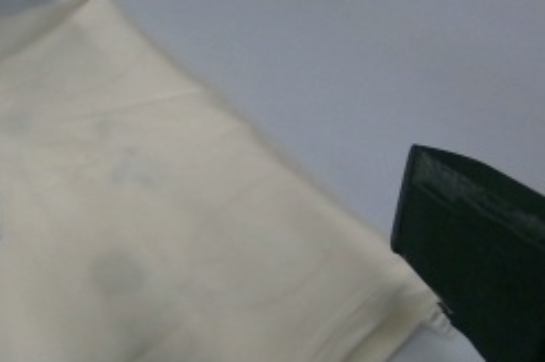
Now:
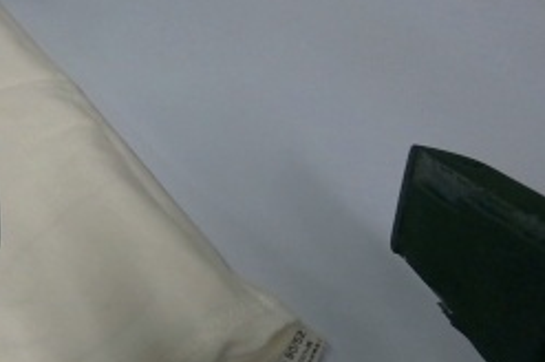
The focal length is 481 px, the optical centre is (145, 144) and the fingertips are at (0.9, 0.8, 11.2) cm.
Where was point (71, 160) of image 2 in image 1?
[238, 153]
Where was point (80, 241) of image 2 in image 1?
[255, 216]
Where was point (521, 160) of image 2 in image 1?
out of view
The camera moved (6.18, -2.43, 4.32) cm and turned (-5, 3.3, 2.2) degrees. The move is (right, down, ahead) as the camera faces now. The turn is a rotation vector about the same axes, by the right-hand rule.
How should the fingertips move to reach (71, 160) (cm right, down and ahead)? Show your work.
Same point in image 1: (238, 153)
Lens distortion: small
Without the rotation = (238, 153) rotated by (5, -3.3, -2.2) degrees = (209, 108)
Disparity in x = 209 − 71 = 138 px
Pixels from centre = 209 − 145 = 64 px
Depth = (focal length × move right − pixels from centre × move ahead) / disparity = (481 × 6.18 − 64 × 4.32) / 138 = (2972.58 − 276.48) / 138 = 2696.1 / 138 = 19.5 cm
Right of the camera = (x − centre x) × depth / focal length = (71 − 145) × 19.5 / 481 = -3.0 cm
Down from the camera = (y − centre y) × depth / focal length = (160 − 144) × 19.5 / 481 = 0.6 cm
Offset = (right, down, depth) − fingertips = (-3.0, 0.6, 19.5) − (0.9, 0.8, 11.2) = (-3.9, -0.2, 8.3) cm
Would the fingertips close on that exact spot? no
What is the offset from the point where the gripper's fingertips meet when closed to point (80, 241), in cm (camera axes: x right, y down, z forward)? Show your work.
Same point in image 1: (255, 216)
Lens distortion: small
Without the rotation = (255, 216) rotated by (5, -3.3, -2.2) degrees = (227, 169)
Disparity in x = 227 − 80 = 147 px
Pixels from centre = 227 − 145 = 82 px
Depth = (focal length × move right − pixels from centre × move ahead) / disparity = (481 × 6.18 − 82 × 4.32) / 147 = (2972.58 − 354.24) / 147 = 2618.34 / 147 = 17.8 cm
Right of the camera = (x − centre x) × depth / focal length = (80 − 145) × 17.8 / 481 = -2.4 cm
Down from the camera = (y − centre y) × depth / focal length = (241 − 144) × 17.8 / 481 = 3.6 cm
Offset = (right, down, depth) − fingertips = (-2.4, 3.6, 17.8) − (0.9, 0.8, 11.2) = (-3.3, 2.8, 6.6) cm
Would the fingertips close on that exact spot? no
